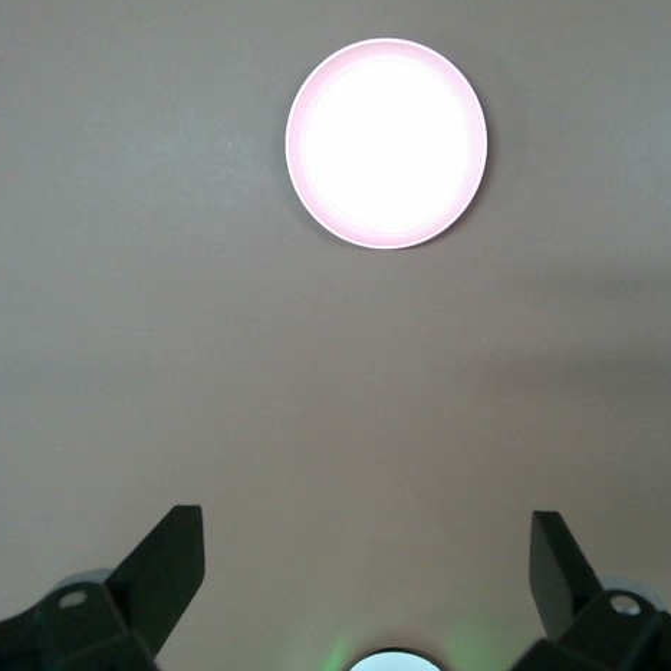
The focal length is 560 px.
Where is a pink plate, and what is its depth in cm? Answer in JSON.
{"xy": [387, 131], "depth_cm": 55.8}
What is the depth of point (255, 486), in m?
0.66
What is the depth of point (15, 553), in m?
0.70
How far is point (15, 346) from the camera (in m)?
0.64
